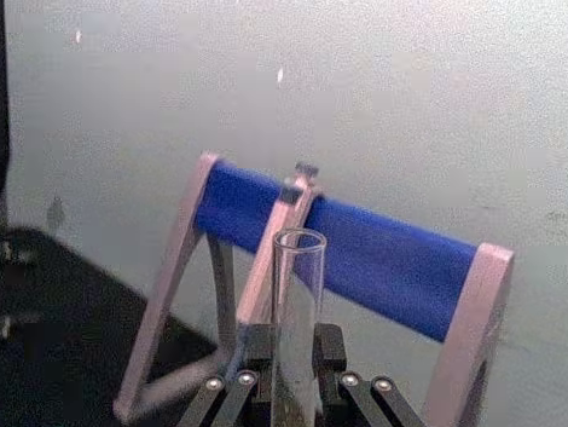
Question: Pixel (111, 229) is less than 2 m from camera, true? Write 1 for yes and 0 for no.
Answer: 1

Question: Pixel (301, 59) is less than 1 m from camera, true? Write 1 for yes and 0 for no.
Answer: 1

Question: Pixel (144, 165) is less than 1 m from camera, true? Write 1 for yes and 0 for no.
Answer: 1

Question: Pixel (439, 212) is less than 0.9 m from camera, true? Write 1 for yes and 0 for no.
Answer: 1

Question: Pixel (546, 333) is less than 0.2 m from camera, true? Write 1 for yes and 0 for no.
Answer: 0

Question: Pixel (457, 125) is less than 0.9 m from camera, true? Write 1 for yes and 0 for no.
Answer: 1

